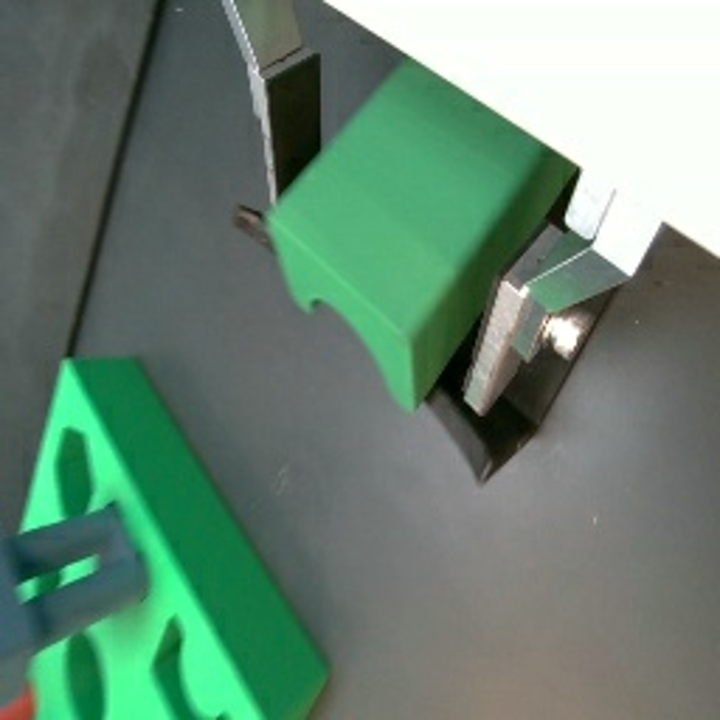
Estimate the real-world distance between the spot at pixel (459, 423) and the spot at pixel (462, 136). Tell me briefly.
About 68 mm, straight-line.
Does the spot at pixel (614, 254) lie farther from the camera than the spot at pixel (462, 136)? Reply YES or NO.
NO
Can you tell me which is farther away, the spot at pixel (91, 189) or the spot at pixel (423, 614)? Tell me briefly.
Farther: the spot at pixel (91, 189)
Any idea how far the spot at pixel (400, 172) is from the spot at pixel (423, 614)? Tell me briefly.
159 mm or so.
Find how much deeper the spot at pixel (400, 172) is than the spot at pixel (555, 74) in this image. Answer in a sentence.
The spot at pixel (400, 172) sits 70 mm further back.
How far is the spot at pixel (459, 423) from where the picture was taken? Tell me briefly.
Depth: 138 mm.
